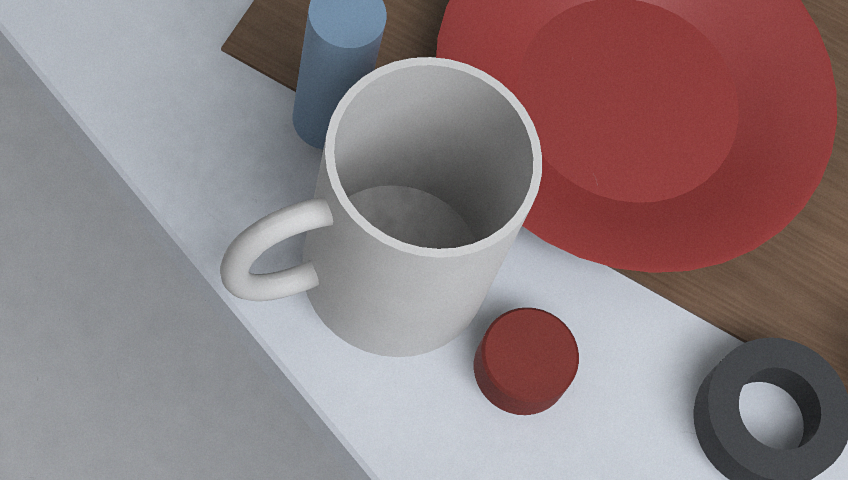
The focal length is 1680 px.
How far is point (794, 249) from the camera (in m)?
0.676
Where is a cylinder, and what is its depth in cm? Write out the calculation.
Position in the image: (526, 361)
Edges: (498, 407), (554, 315)
Apparent span = √((554 − 498)² + (407 − 315)²) = 108 px
True span ≈ 4.1 cm
Distance = focal length × true span / apparent span = 1680 × 4.1 / 108 = 63.8 cm
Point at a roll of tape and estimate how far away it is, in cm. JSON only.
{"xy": [792, 377], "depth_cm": 64.1}
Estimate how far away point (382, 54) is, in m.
0.683
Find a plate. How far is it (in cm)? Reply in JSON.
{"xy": [660, 119], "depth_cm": 68.5}
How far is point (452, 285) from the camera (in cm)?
57.0
